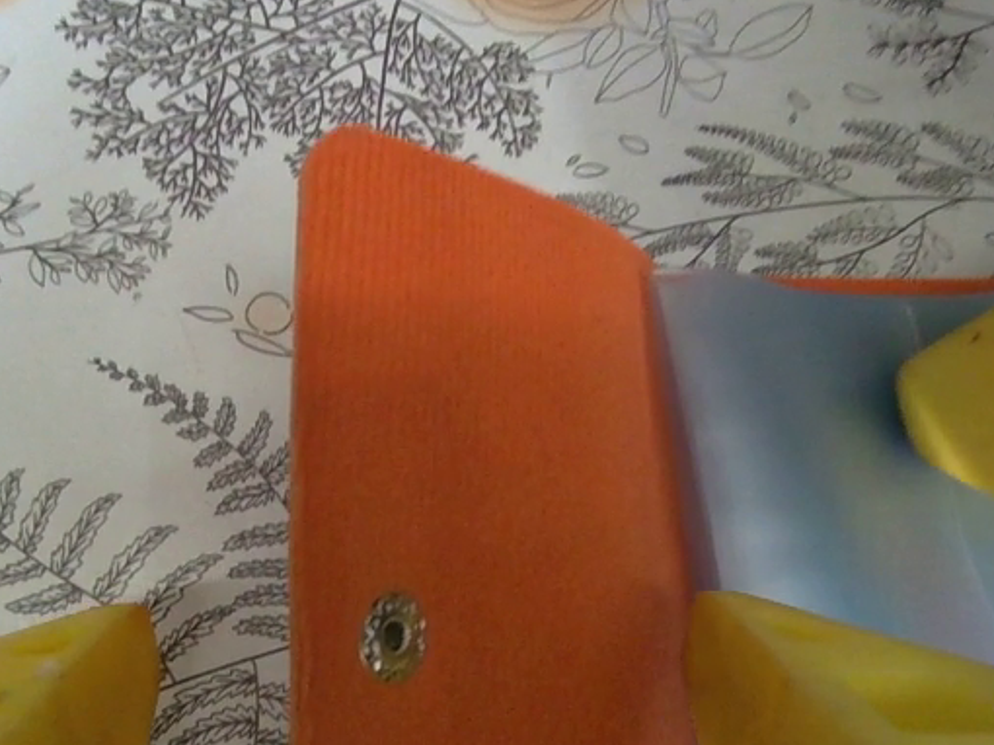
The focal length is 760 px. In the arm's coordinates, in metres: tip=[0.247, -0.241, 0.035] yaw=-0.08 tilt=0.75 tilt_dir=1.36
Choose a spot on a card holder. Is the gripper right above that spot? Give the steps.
Card holder: at (478, 474)
Where the gripper would land: (413, 632)
Offset right in the image ≈ 0.010 m
Offset up in the image ≈ 0.021 m
Image right, in the arm's axes = (cos(yaw), sin(yaw)) = (cos(-0.08), sin(-0.08)) = (0.997, -0.080)
Image up, in the arm's axes = (-sin(yaw), cos(yaw)) = (0.080, 0.997)
Move = offset right × image right + offset up × image up = 0.010 × (0.997, -0.080) + 0.021 × (0.080, 0.997) = (0.012, 0.020) m
New position = tip + move = (0.247, -0.241) + (0.012, 0.020) = (0.259, -0.221) m
Length of the move = √(0.012² + 0.020²) = 0.023 m
Lined up (within 0.02 m)? 0.023 ≥ 0.02, so no
